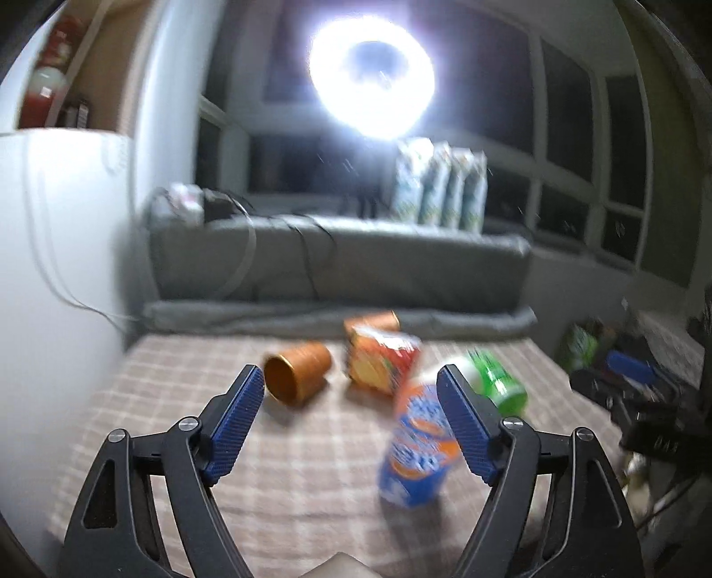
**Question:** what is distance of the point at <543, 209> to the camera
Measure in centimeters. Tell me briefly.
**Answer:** The depth of the point at <543, 209> is 130.7 cm.

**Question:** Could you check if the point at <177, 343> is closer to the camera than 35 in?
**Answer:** yes

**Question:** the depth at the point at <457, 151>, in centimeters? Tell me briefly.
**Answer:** From where the picture was taken, the point at <457, 151> is about 62.3 cm away.

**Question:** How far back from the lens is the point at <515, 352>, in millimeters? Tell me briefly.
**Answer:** The camera sees the point at <515, 352> at a depth of 487 mm.

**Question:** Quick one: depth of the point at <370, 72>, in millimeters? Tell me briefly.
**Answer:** The distance from the camera to the point at <370, 72> is 468 mm.

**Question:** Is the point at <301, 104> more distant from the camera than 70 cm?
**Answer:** yes

